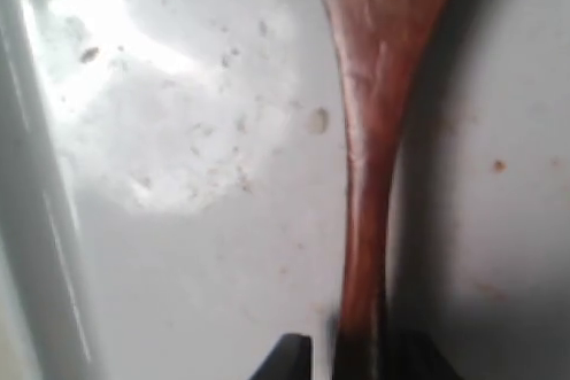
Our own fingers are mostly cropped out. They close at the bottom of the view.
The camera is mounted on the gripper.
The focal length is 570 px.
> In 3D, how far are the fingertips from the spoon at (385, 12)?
0.073m
